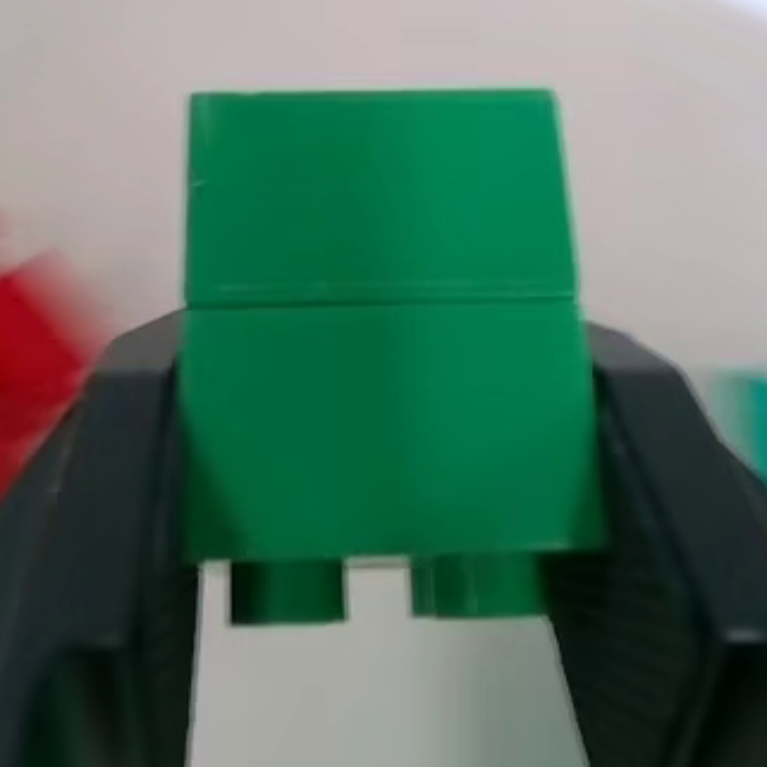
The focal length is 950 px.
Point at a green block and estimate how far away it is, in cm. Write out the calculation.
Position in the image: (328, 197)
Edges: (191, 200), (566, 196)
Size in pixels = √((566 - 191)² + (200 - 196)²) = 375 px
Physical size ≈ 3.1 cm
Distance from the camera = focal length × physical size / size in pixels = 950 × 3.1 / 375 = 7.9 cm
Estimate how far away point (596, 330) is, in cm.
8.2
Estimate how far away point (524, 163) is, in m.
0.078
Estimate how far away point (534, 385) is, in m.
0.072
